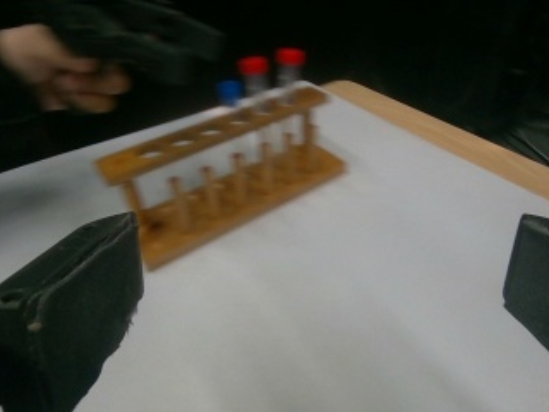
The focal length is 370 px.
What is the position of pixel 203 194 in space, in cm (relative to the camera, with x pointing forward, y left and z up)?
(38.9, 7.3, 1.1)

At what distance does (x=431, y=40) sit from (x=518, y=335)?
55.86 inches

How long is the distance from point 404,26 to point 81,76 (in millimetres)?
1432

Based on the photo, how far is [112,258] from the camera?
0.077 m

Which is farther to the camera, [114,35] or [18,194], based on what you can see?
[18,194]

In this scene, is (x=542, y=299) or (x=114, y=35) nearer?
(x=542, y=299)

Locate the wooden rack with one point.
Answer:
(222, 181)

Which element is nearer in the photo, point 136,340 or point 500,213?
point 136,340

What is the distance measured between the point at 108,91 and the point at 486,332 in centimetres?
36.8

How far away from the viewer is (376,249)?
0.337 m

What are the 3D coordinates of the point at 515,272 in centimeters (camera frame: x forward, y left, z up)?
(8.0, -5.3, -1.5)

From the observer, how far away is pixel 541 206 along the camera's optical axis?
36.8cm

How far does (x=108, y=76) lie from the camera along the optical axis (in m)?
0.325

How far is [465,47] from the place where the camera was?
1347mm

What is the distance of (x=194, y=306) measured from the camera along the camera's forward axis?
0.985 ft

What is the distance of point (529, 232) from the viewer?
0.076 metres

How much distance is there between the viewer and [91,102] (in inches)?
13.46

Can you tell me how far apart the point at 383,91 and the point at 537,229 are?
5.513 ft
